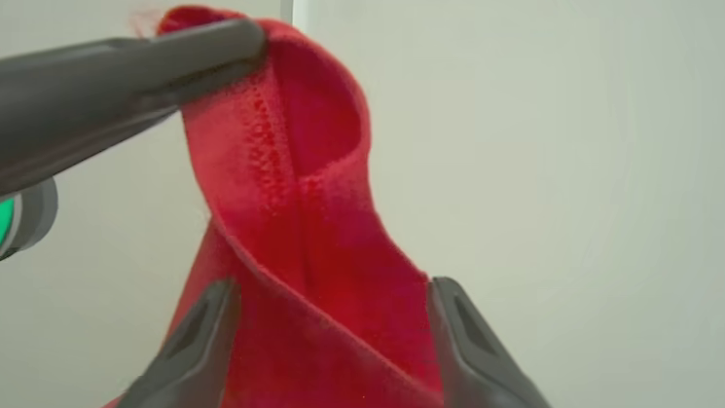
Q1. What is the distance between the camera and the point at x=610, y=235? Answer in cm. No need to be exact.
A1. Roughly 59 centimetres from the viewpoint.

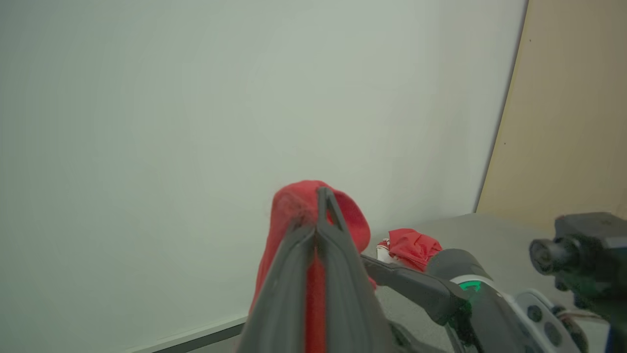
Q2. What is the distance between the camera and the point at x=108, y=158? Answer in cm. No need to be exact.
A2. Roughly 47 centimetres from the viewpoint.

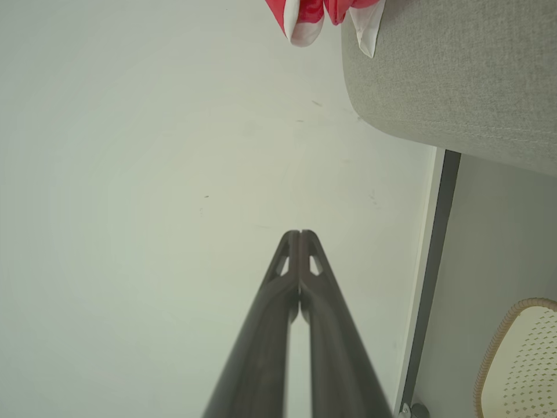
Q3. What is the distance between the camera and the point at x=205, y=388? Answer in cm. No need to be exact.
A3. Roughly 83 centimetres from the viewpoint.

